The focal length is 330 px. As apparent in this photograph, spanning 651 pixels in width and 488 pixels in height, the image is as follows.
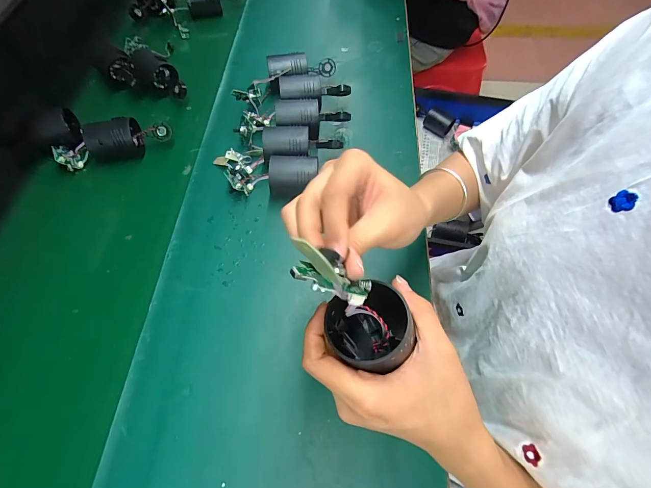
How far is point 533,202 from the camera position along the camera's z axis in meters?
0.255

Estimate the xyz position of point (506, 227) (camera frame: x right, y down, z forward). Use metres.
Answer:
(0.150, -0.014, 0.275)

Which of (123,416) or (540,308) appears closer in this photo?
(540,308)

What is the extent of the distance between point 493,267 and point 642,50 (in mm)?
169

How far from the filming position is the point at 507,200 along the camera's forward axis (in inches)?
11.73

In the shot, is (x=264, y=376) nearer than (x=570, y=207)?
No

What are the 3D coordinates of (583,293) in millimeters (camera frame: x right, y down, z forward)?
(165, 31, 212)

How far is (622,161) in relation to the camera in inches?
7.89

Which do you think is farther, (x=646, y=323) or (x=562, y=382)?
(x=562, y=382)

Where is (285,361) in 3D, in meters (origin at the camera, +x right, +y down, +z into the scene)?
(-0.047, 0.135, 0.382)

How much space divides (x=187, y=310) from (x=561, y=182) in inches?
15.50

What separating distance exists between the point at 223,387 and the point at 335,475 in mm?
145

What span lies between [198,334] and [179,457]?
0.120 m

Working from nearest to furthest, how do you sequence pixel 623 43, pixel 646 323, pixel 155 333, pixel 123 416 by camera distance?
pixel 646 323 → pixel 623 43 → pixel 123 416 → pixel 155 333

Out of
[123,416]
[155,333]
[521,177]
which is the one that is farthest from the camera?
[155,333]

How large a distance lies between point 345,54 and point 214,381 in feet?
2.003

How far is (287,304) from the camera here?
415mm

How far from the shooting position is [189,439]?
0.340 metres

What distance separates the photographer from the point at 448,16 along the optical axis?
3.001 feet

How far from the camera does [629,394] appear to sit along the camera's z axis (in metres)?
0.188

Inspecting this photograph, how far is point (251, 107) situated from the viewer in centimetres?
55.8

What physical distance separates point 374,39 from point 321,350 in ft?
2.244

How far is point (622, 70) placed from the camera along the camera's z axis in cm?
20.8
